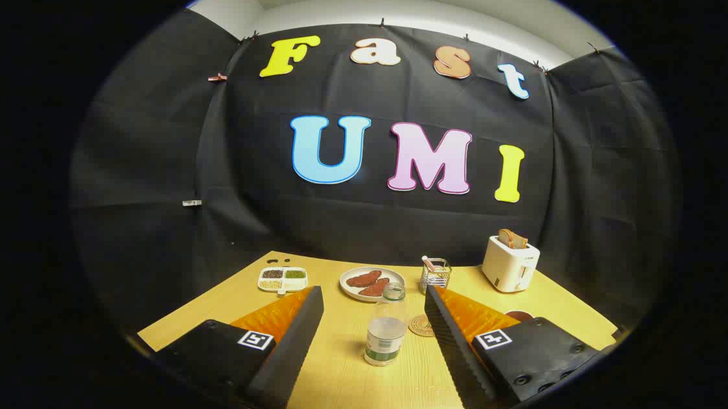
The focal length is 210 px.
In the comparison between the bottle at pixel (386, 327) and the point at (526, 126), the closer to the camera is the bottle at pixel (386, 327).
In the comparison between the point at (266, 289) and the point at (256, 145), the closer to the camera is the point at (266, 289).
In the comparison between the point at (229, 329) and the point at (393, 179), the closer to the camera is the point at (229, 329).
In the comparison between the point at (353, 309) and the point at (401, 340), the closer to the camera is the point at (401, 340).
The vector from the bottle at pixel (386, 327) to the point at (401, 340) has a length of 56 mm.
